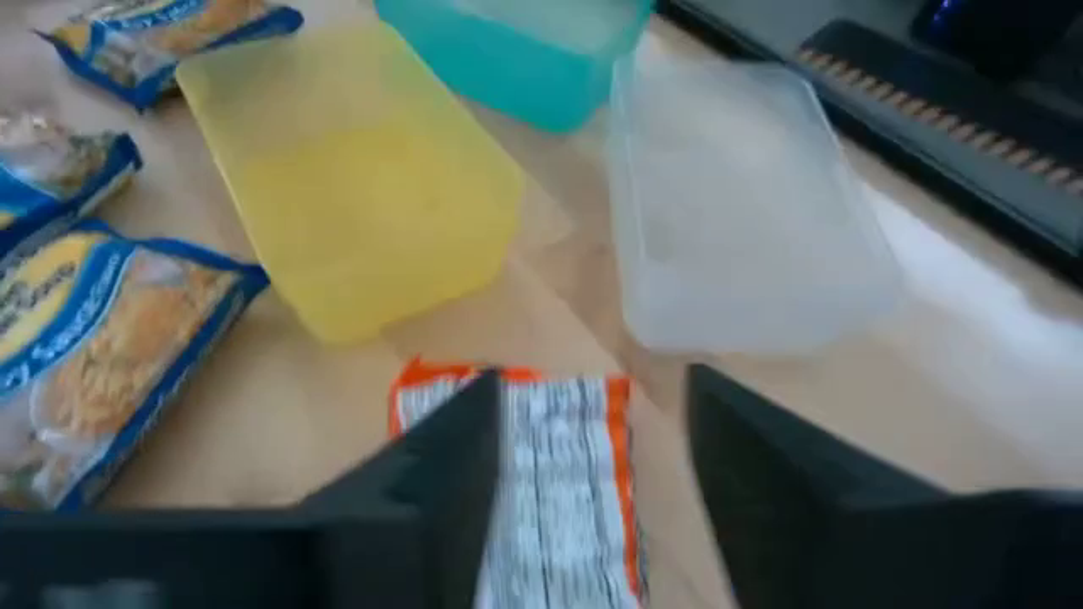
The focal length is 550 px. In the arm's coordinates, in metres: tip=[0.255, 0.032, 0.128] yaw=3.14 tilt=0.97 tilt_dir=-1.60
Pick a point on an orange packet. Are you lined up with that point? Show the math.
Orange packet: pixel (540, 482)
Spot straight below the gripper: (554, 548)
Offset right in the image ≈ -0.006 m
Offset up in the image ≈ 0.026 m
Image right, in the arm's axes = (cos(yaw), sin(yaw)) = (cos(3.14), sin(3.14)) = (-1.000, 0.002)
Image up, in the arm's axes = (-sin(yaw), cos(yaw)) = (-0.002, -1.000)
Move = offset right × image right + offset up × image up = -0.006 × (-1.000, 0.002) + 0.026 × (-0.002, -1.000) = (0.006, -0.026) m
New position = tip + move = (0.255, 0.032) + (0.006, -0.026) = (0.261, 0.006) m
Distance to move = √(0.006² + (-0.026)²) = 0.027 m
Lined up (within 0.02 m)? 0.027 ≥ 0.02, so no
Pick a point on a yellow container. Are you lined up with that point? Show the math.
Yellow container: pixel (354, 170)
Spot straight below the gripper: (554, 548)
Offset right in the image ≈ -0.125 m
Offset up in the image ≈ 0.227 m
Image right, in the arm's axes = (cos(yaw), sin(yaw)) = (cos(3.14), sin(3.14)) = (-1.000, 0.002)
Image up, in the arm's axes = (-sin(yaw), cos(yaw)) = (-0.002, -1.000)
Move = offset right × image right + offset up × image up = -0.125 × (-1.000, 0.002) + 0.227 × (-0.002, -1.000) = (0.125, -0.227) m
New position = tip + move = (0.255, 0.032) + (0.125, -0.227) = (0.380, -0.195) m
Distance to move = √(0.125² + (-0.227)²) = 0.259 m
Lined up (within 0.02 m)? 0.259 ≥ 0.02, so no
